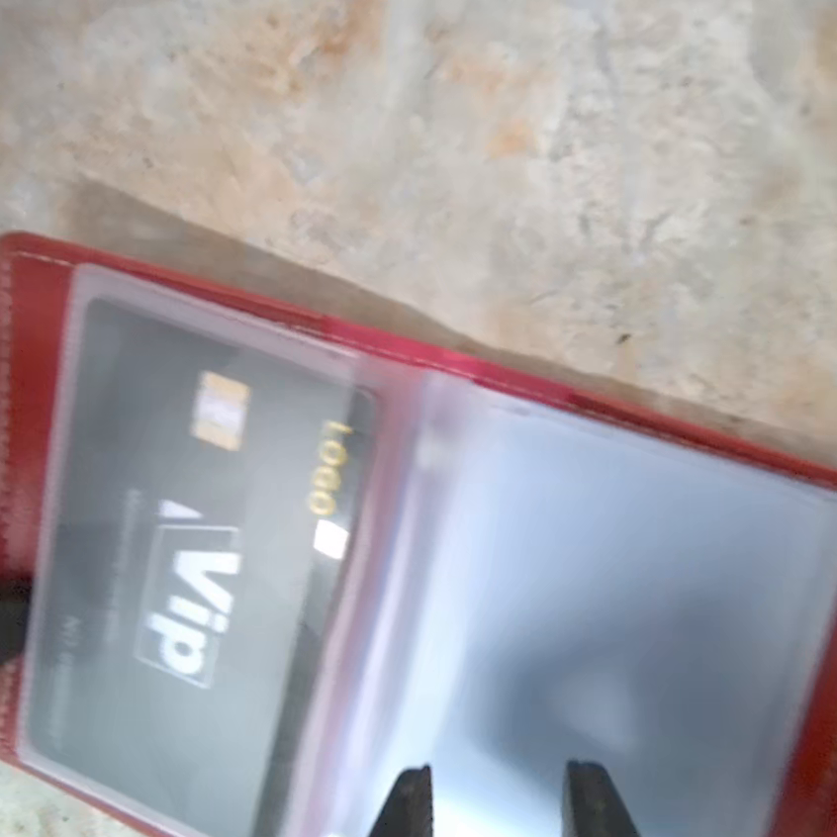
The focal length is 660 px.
How far does the black card extend at its longest?
3.5 inches.
What's the distance from my viewpoint to the black card?
4.6 inches.
